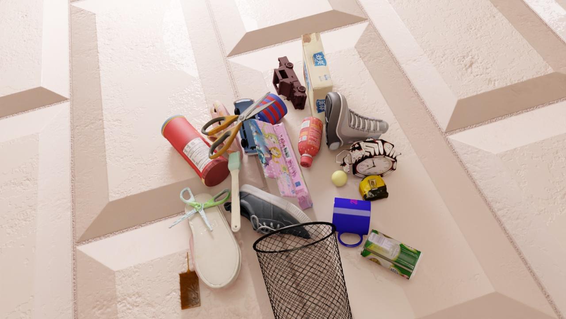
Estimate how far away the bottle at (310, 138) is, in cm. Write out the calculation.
Opposite edges: (313, 116), (305, 167)
True size parallel to the image plane ~ 13.7 cm
Size in the image = sqrt((313 - 305)**2 + (167 - 116)**2) = 52 px
Focal length ~ 410 px
Depth = focal length * true size / size in the image = 410 * 13.7 / 52 = 108.0 cm
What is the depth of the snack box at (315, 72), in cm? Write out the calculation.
Opposite edges: (306, 33), (324, 122)
True size parallel to the image plane ~ 25.2 cm
Size in the image = sqrt((324 - 306)**2 + (122 - 33)**2) = 91 px
Depth = focal length * true size / size in the image = 410 * 25.2 / 91 = 113.5 cm
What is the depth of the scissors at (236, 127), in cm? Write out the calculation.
Opposite edges: (208, 157), (274, 101)
True size parallel to the image plane ~ 21.6 cm
Size in the image = sqrt((274 - 208)**2 + (157 - 101)**2) = 87 px
Depth = focal length * true size / size in the image = 410 * 21.6 / 87 = 101.8 cm
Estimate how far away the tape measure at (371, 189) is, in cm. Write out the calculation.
Opposite edges: (358, 188), (386, 188)
True size parallel to the image plane ~ 7.0 cm
Size in the image = 386 - 358 = 28 px
Depth = focal length * true size / size in the image = 410 * 7.0 / 28 = 102.5 cm
